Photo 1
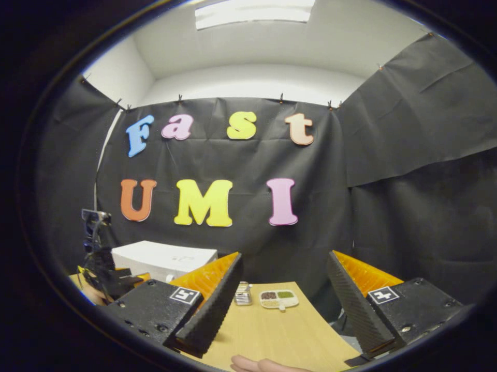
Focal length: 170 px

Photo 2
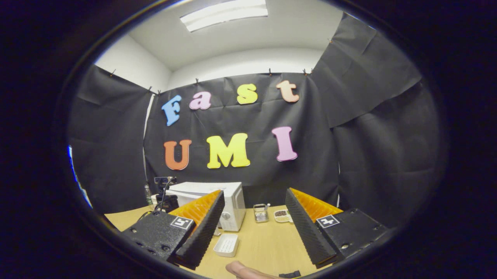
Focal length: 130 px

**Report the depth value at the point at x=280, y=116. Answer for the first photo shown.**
About 109.1 centimeters.

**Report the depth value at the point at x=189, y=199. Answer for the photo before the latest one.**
About 95.2 centimeters.

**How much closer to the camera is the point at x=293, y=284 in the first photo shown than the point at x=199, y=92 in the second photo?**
39.2 centimeters.

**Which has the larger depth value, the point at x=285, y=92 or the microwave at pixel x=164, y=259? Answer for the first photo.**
The point at x=285, y=92.

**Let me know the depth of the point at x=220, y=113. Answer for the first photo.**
About 111.4 centimeters.

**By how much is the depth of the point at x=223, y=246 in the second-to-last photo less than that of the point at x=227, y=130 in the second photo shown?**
14.5 centimeters.

